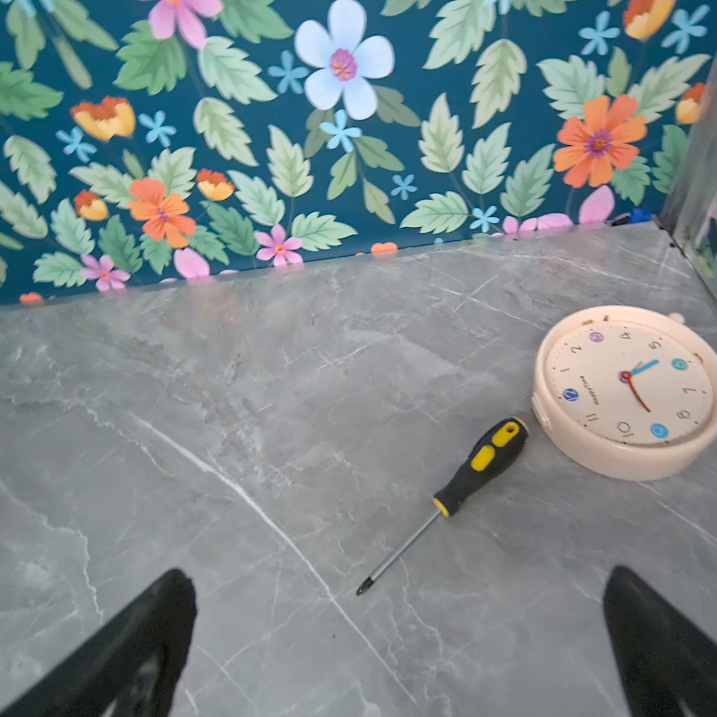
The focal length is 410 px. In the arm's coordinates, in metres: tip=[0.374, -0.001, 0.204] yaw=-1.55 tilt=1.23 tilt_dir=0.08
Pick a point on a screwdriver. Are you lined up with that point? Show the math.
Screwdriver: pixel (473, 468)
Where the gripper would land, going straight down: (450, 694)
Gap right in the picture ≈ 0.030 m
Gap up in the picture ≈ 0.113 m
Picture right, in the arm's axes = (cos(yaw), sin(yaw)) = (cos(-1.55), sin(-1.55)) = (0.021, -1.000)
Picture up, in the arm's axes = (-sin(yaw), cos(yaw)) = (1.000, 0.021)
Move = gap right × picture right + gap up × picture up = 0.030 × (0.021, -1.000) + 0.113 × (1.000, 0.021) = (0.114, -0.028) m
Target = tip + move = (0.374, -0.001) + (0.114, -0.028) = (0.488, -0.029) m
Distance to move = √(0.114² + (-0.028)²) = 0.117 m
Lined up (within 0.02 m)? 0.117 ≥ 0.02, so no
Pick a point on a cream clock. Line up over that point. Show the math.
Cream clock: pixel (629, 391)
Where the gripper would land, going straight down: (450, 694)
Gap right in the picture ≈ 0.143 m
Gap up in the picture ≈ 0.150 m
Picture right, in the arm's axes = (cos(yaw), sin(yaw)) = (cos(-1.55), sin(-1.55)) = (0.021, -1.000)
Picture up, in the arm's axes = (-sin(yaw), cos(yaw)) = (1.000, 0.021)
Move = gap right × picture right + gap up × picture up = 0.143 × (0.021, -1.000) + 0.150 × (1.000, 0.021) = (0.153, -0.140) m
Target = tip + move = (0.374, -0.001) + (0.153, -0.140) = (0.527, -0.141) m
Distance to move = √(0.153² + (-0.140)²) = 0.207 m
Lined up before the move (within 0.02 m)? 0.207 ≥ 0.02, so no
